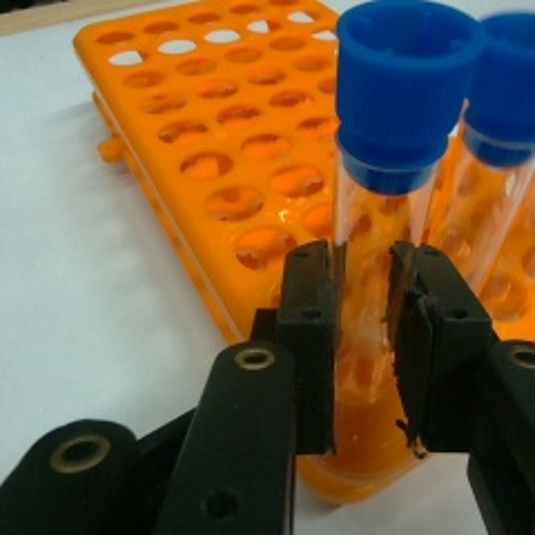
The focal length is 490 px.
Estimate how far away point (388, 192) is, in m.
0.06
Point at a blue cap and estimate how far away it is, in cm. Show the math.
Pixel: (409, 41)
Endpoints: (337, 96), (462, 96)
Apparent size = 462 - 337 = 125 px
Physical size ≈ 1.4 cm
Depth = focal length * physical size / apparent size = 490 * 1.4 / 125 = 5.5 cm
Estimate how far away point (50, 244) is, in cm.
20.6
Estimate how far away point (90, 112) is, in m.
0.27
